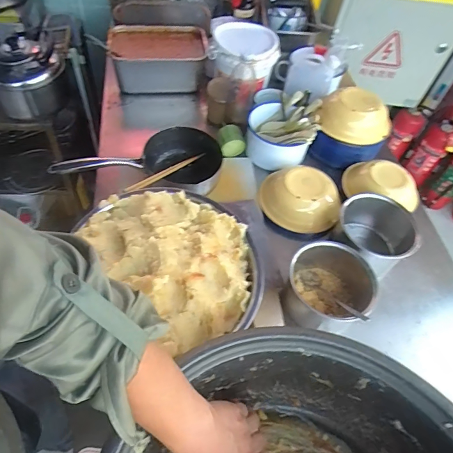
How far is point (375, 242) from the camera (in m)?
0.715
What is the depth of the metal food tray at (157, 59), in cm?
104.9
